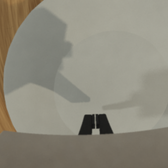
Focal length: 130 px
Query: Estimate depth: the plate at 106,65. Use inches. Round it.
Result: Depth: 4 in.
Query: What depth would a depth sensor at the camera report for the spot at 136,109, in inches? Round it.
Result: The depth is 5 in.
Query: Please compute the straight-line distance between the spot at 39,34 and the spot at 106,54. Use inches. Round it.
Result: roughly 2 in
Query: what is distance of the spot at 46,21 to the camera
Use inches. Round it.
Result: I'd estimate 4 in.
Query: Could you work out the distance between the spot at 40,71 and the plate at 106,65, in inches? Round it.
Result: They're about 2 in apart.
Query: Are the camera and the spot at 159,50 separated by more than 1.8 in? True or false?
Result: true
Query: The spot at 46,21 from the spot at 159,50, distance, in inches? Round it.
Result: Best guess: 4 in.
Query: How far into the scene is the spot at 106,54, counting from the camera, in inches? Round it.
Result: 4 in.
